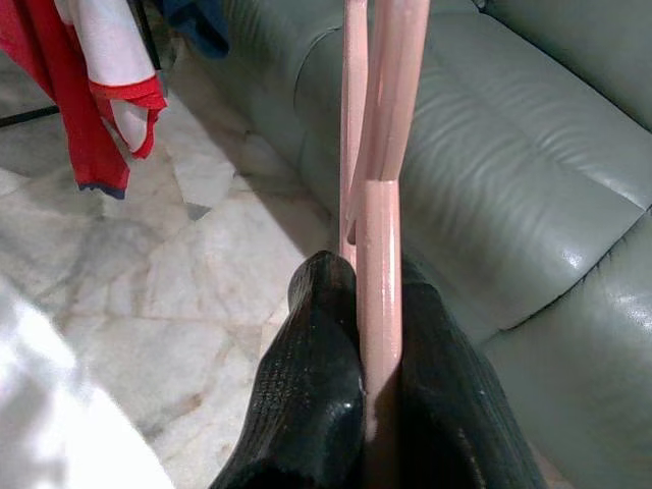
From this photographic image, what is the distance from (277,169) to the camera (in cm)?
101.8

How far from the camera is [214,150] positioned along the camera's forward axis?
39.79 inches

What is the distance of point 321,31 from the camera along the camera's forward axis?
0.664 meters

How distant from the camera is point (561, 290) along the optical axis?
0.510 m

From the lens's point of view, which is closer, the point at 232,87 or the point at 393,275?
the point at 393,275

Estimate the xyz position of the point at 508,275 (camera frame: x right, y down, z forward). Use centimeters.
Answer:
(24.4, 4.6, 54.4)

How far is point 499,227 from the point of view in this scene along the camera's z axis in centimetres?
53.9

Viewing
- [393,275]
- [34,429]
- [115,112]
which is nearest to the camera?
[393,275]

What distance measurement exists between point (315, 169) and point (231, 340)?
0.376 m

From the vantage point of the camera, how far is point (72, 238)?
2.702 ft

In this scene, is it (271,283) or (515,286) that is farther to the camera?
(271,283)

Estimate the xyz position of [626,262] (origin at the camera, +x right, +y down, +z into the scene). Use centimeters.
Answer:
(37.7, 2.7, 51.2)

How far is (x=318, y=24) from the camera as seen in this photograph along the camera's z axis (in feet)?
2.190

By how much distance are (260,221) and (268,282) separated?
0.152m

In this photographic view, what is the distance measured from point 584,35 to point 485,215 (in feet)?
1.839

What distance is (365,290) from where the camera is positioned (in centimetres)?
6.3

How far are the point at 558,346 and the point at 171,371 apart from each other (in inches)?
24.42

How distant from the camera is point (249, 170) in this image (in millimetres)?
1000

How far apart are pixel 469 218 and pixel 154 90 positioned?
430 mm

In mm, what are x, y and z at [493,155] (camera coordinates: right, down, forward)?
(235, -119, 571)

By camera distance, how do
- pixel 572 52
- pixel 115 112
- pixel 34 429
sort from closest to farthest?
pixel 115 112, pixel 34 429, pixel 572 52

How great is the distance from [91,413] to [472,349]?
77.9 centimetres

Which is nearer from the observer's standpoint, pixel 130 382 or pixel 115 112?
pixel 115 112
